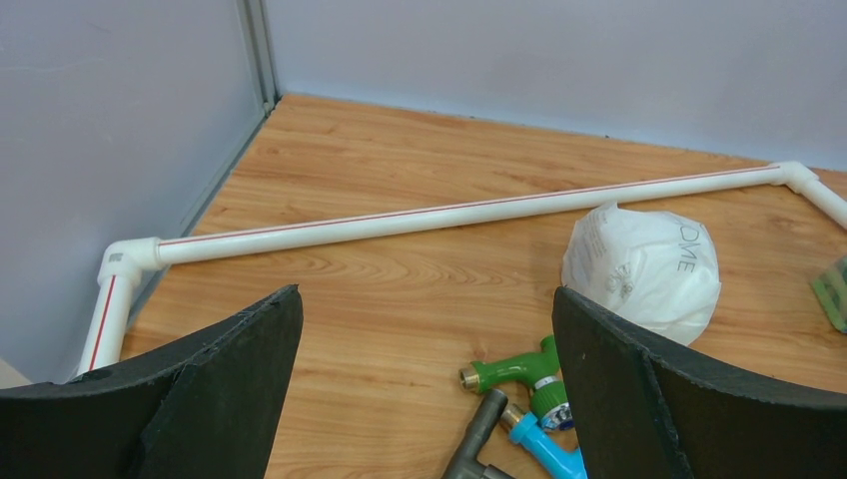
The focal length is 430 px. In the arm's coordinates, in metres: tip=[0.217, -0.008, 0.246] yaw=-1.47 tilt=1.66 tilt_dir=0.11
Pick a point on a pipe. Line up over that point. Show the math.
Pipe: at (133, 256)
Where the gripper would land: below the image
Offset right in the image ≈ -0.263 m
Offset up in the image ≈ 0.181 m
Image right, in the arm's axes = (cos(yaw), sin(yaw)) = (cos(-1.47), sin(-1.47)) = (0.101, -0.995)
Image up, in the arm's axes = (-sin(yaw), cos(yaw)) = (0.995, 0.101)
Move = offset right · image right + offset up · image up = -0.263 · (0.101, -0.995) + 0.181 · (0.995, 0.101) = (0.154, 0.280) m
Target = tip + move = (0.217, -0.008) + (0.154, 0.280) = (0.371, 0.272) m
Length of the move = √(0.154² + 0.280²) = 0.320 m
Lined up before moving (within 0.02 m)? 0.320 ≥ 0.02, so no
